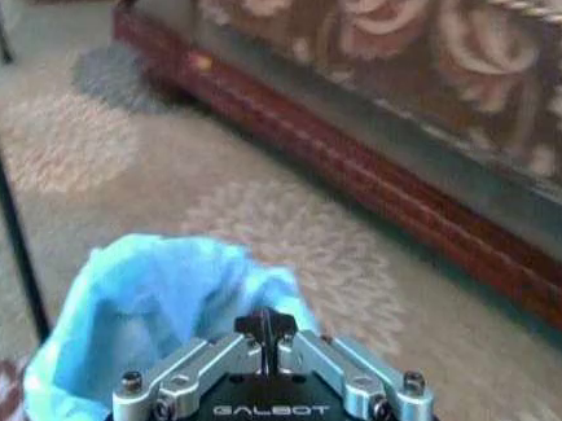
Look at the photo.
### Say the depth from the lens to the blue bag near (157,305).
About 0.365 meters.

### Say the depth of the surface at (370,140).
About 0.844 meters.

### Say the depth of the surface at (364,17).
About 0.701 meters.

